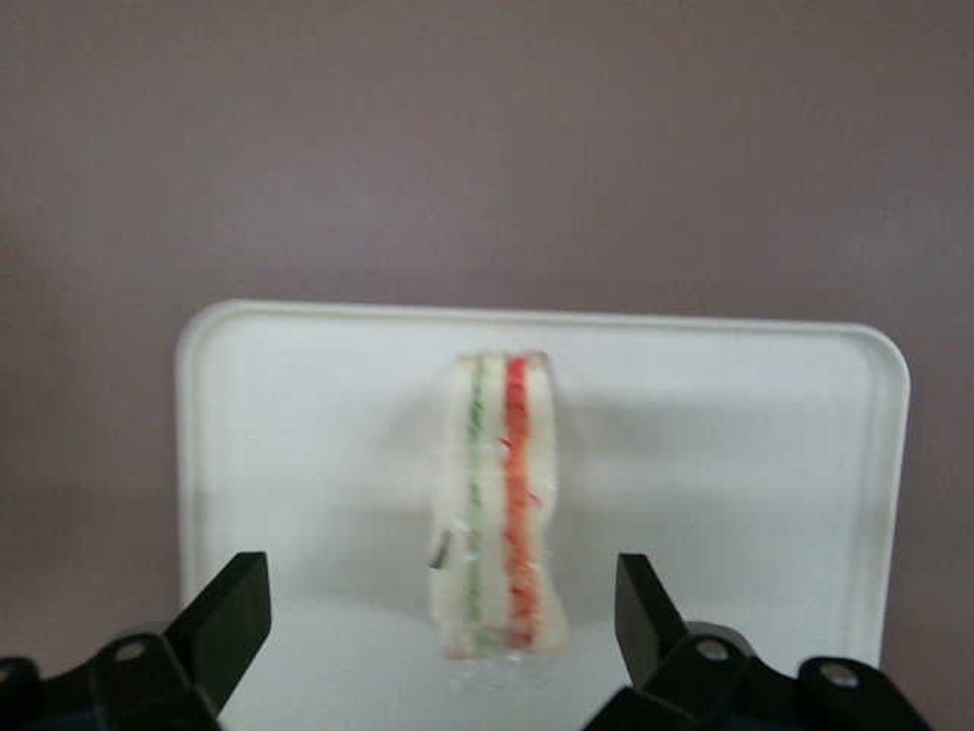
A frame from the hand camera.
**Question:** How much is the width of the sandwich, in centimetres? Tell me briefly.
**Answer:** 6 cm

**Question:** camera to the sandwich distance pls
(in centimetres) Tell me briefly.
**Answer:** Estimated at 30 cm.

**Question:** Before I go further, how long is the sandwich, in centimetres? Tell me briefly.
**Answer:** Roughly 15 cm at its longest.

